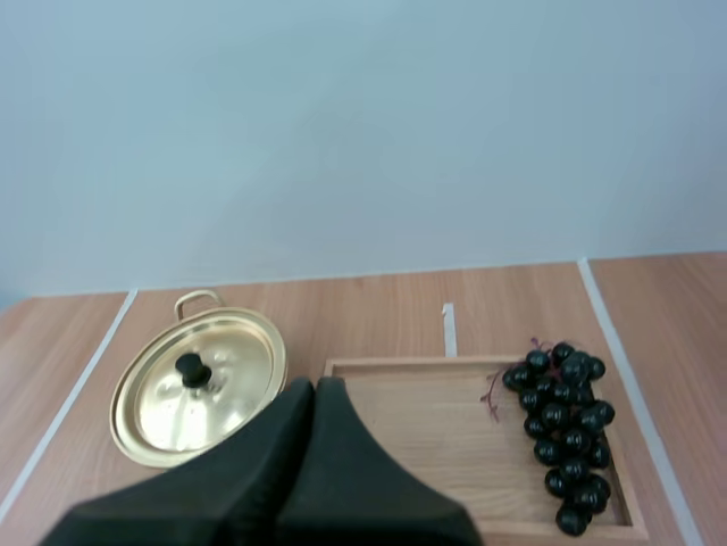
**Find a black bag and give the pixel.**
I don't see the black bag anywhere in the frame.

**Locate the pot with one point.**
(199, 394)

